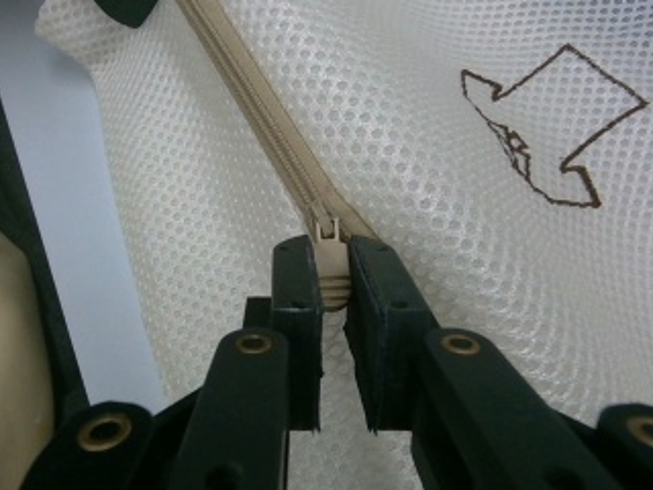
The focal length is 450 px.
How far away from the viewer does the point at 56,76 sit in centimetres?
18.4

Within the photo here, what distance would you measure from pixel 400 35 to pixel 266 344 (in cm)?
14.5

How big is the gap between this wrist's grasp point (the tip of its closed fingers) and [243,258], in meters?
0.02

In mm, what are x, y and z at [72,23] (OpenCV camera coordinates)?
(-98, -86, 163)

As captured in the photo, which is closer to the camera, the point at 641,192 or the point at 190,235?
the point at 190,235

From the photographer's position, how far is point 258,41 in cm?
11.2

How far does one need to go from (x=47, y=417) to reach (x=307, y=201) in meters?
0.19

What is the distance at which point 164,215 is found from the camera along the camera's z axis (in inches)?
5.11

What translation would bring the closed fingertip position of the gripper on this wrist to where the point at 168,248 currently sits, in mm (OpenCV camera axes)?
(-45, -6, 11)

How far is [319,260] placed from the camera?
9.6cm

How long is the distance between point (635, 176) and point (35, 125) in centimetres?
23.3

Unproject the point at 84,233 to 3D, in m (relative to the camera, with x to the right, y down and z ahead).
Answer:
(-0.092, -0.004, 0.162)

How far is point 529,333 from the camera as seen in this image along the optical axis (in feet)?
0.31

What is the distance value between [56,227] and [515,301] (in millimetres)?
160

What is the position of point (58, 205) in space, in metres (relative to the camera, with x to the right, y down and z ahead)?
(-0.106, -0.016, 0.166)

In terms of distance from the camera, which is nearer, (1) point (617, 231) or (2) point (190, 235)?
(2) point (190, 235)

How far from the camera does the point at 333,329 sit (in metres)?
0.10

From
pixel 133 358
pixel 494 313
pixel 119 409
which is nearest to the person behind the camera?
pixel 119 409

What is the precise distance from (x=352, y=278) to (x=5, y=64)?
19.8cm

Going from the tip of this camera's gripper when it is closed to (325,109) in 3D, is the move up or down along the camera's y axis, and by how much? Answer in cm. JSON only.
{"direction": "up", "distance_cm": 3.7}

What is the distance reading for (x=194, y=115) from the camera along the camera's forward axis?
13.8 centimetres

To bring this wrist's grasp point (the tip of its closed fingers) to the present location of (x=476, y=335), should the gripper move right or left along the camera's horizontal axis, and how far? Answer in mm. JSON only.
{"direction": "right", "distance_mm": 24}

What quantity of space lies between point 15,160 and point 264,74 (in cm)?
25.1

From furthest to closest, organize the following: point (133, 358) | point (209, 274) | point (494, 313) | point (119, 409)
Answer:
point (133, 358), point (209, 274), point (494, 313), point (119, 409)

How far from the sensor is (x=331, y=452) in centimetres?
9.3

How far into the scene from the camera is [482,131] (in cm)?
15.3
